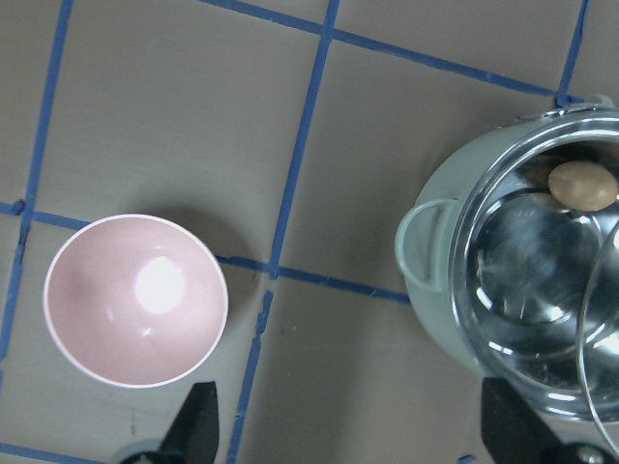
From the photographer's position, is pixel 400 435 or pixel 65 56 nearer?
pixel 65 56

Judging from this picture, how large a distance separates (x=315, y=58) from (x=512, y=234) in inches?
10.10

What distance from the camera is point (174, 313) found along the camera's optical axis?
17.45 inches

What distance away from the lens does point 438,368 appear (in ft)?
1.555

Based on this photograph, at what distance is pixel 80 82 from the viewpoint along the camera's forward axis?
43.0 centimetres

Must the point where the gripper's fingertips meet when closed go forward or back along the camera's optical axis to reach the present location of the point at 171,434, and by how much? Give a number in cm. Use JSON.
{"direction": "back", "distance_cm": 4.5}

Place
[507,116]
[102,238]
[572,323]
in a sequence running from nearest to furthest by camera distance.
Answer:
[102,238] → [572,323] → [507,116]

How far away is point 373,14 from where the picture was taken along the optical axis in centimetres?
44.2

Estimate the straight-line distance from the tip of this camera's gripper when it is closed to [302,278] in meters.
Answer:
0.298

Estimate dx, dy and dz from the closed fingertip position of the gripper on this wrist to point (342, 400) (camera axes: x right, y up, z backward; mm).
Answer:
(19, -120, -309)

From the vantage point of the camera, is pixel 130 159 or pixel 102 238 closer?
pixel 102 238

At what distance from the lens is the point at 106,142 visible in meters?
0.436

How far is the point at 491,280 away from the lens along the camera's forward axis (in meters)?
0.427

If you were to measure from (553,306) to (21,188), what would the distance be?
52.9 cm

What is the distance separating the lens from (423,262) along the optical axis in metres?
0.364

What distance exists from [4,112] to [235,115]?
0.220 m

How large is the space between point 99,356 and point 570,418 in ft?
1.286

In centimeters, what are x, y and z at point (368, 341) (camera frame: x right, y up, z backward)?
(5.7, -11.5, -46.7)

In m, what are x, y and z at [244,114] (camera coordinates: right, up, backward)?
(-0.069, 0.115, -0.442)

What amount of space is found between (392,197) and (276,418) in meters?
0.259

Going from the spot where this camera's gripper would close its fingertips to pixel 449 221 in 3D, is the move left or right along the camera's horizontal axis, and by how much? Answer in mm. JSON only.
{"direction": "right", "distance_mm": 93}

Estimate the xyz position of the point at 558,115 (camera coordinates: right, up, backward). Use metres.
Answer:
(0.185, 0.088, -0.338)

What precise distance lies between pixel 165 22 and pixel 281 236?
0.772ft

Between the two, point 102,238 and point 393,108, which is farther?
point 393,108

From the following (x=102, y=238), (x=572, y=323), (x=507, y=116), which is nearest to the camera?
(x=102, y=238)

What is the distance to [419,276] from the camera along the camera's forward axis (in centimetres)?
36.1

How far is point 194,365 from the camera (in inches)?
15.58
